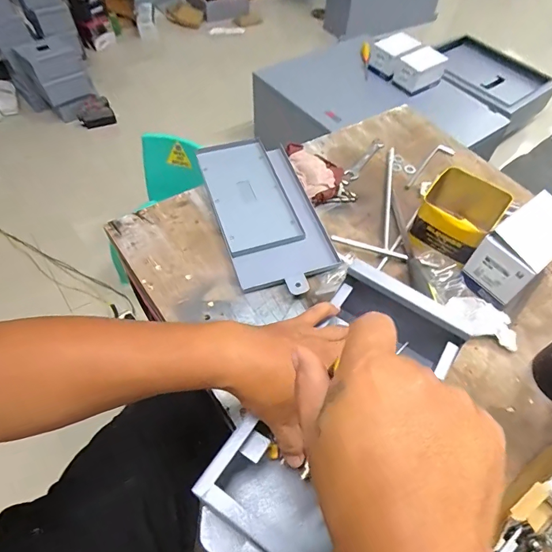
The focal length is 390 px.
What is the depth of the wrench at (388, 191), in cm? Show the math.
Edges: (392, 148), (406, 261)
Real size across the line of sight: about 20.7 cm
Size in pixels = sqrt((406 - 392)^2 + (261 - 148)^2) = 114 px
Distance = focal length * real size / size in pixels = 390 * 20.7 / 114 = 70.8 cm
